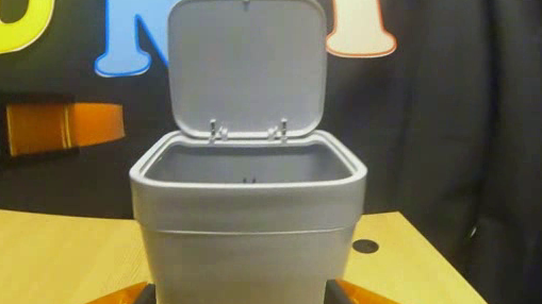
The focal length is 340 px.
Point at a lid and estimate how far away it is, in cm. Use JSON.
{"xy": [247, 37], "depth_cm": 37.7}
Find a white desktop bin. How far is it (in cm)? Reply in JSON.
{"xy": [204, 172], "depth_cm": 42.1}
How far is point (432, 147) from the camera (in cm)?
68.6
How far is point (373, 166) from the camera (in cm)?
70.6
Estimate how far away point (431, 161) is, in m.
0.694
